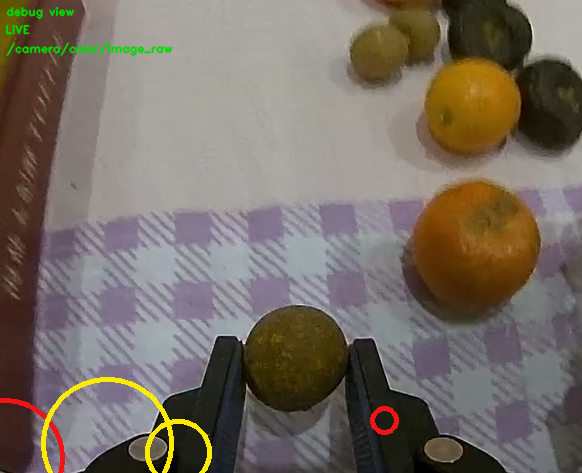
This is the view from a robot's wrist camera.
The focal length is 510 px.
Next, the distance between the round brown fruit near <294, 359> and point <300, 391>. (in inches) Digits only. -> 0.3
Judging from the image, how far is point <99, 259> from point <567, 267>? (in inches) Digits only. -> 6.7
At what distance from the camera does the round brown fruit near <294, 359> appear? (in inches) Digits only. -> 4.3
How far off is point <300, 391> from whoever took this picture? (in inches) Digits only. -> 4.3
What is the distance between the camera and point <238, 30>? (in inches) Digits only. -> 8.8
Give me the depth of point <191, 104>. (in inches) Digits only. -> 7.9
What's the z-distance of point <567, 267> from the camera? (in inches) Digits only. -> 6.7
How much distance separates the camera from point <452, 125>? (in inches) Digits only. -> 6.9
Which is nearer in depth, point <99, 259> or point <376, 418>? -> point <376, 418>
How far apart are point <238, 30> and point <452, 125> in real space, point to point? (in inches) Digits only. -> 4.4
